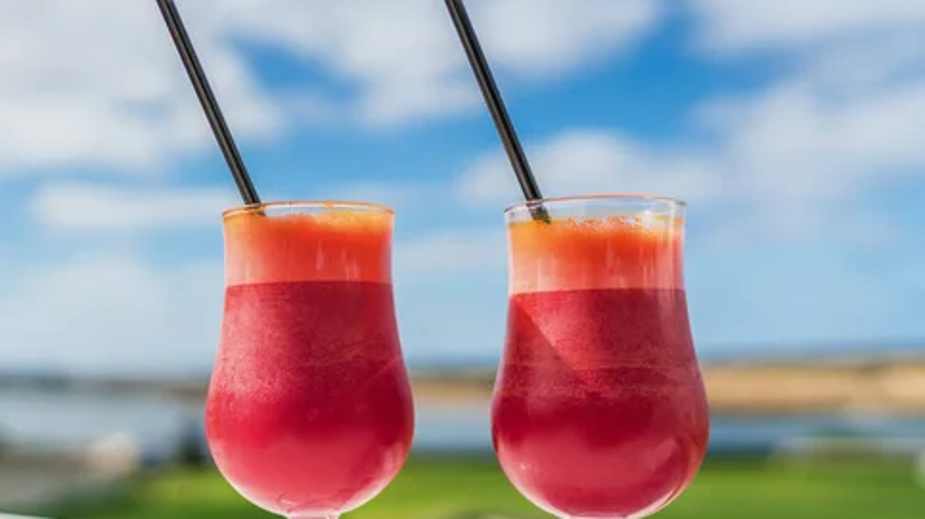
Going straight from the red fruit juice at (311, 364) to the orange foam layer at (596, 255) covers 11.5cm.
Going straight from the glass rim at (594, 198) to the black drinking straw at (495, 102) covers 6.4cm.
Going straight from pixel (475, 50) to the second hurricane glass at (600, 403) covers 15.1cm.
Going straight from pixel (583, 309) to pixel (525, 221) covers 4.2cm.
The distance from the camera to the second hurricane glass at (600, 403) comes out to 66.3cm.
Judging by eye, the black drinking straw at (495, 102) is 70.7cm from the camera.
In this image, the depth of pixel (525, 221) is roughly 68.9cm.
